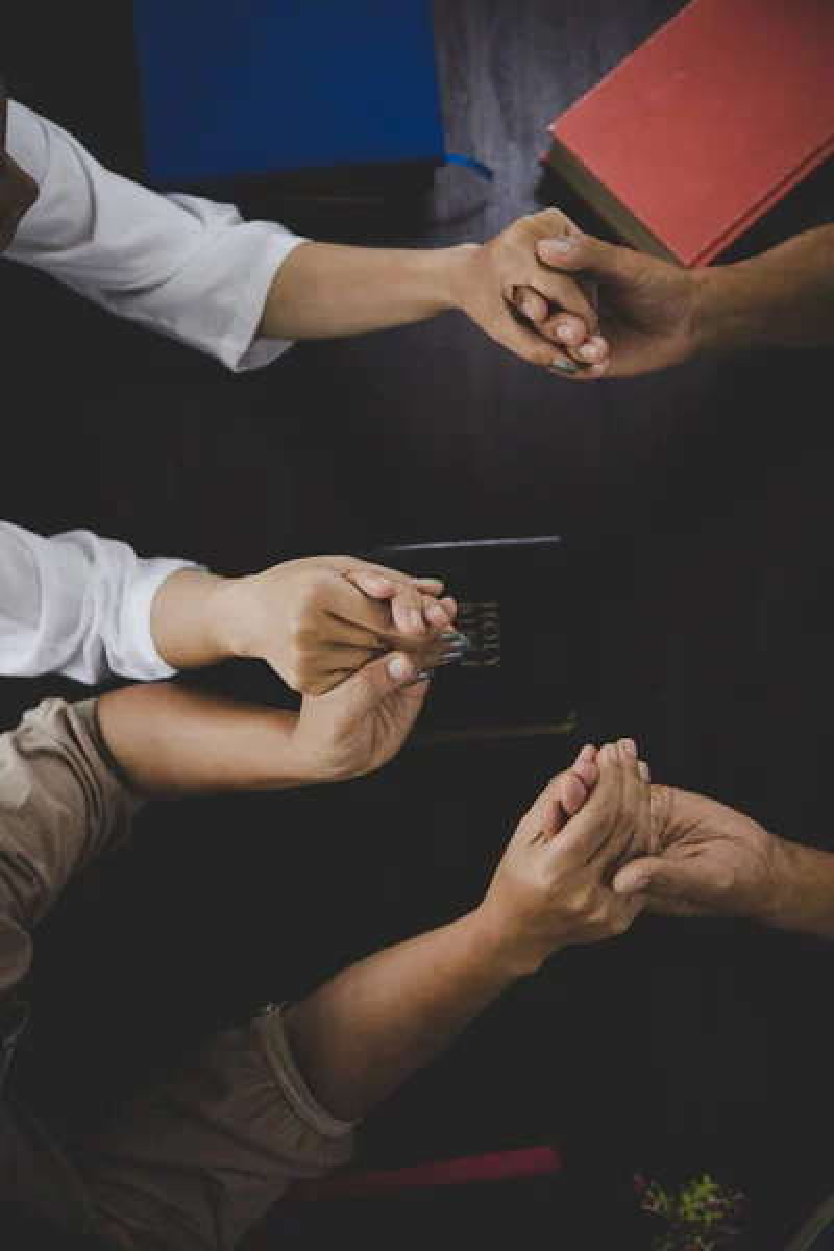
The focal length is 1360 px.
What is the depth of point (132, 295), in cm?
93.4
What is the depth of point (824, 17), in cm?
95.9
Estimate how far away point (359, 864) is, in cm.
100.8
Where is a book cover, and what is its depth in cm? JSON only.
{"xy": [499, 636], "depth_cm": 94.8}
